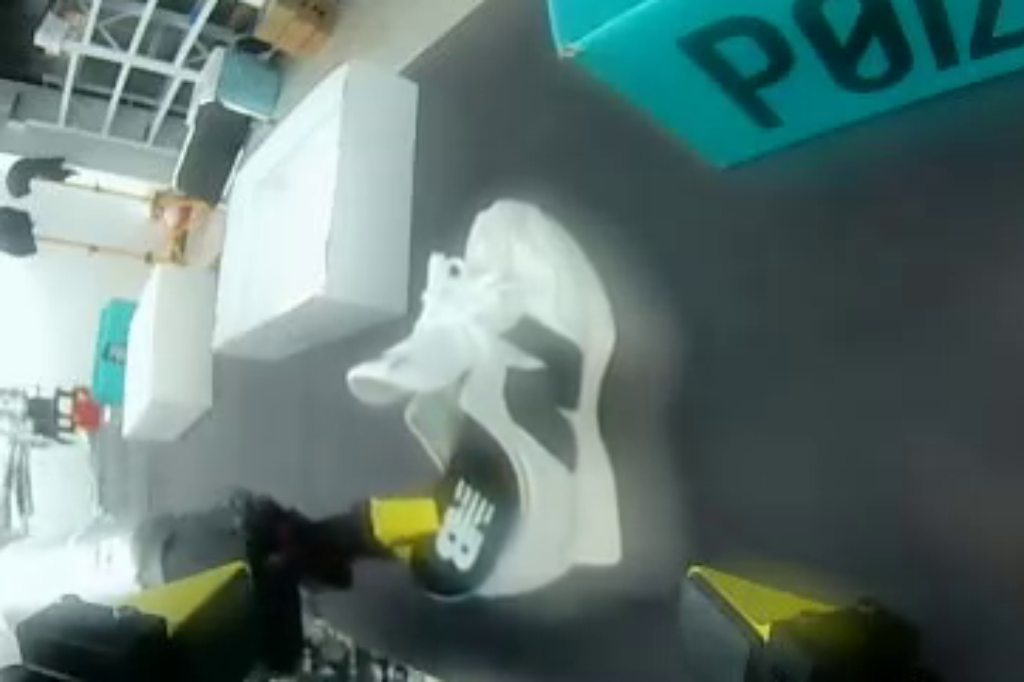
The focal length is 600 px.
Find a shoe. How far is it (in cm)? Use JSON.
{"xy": [499, 369], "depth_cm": 37.7}
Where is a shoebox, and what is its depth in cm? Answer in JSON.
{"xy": [736, 58], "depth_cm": 24.9}
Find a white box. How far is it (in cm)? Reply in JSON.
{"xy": [321, 199], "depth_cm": 59.2}
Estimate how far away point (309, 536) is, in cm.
35.3
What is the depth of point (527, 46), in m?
0.526
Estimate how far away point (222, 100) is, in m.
1.525
